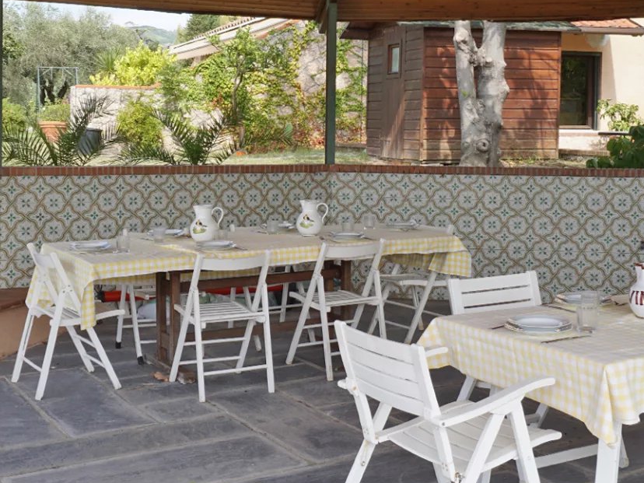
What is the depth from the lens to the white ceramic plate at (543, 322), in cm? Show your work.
Opposite edges: (505, 323), (572, 323)
Physical size parallel to the image plane ≈ 22.4 cm
Size in the image = 572 − 505 = 67 px
Focal length ≈ 1030 px
Distance from the camera = focal length × physical size ÷ size in the image = 1030 × 22.4 ÷ 67 = 344.4 cm
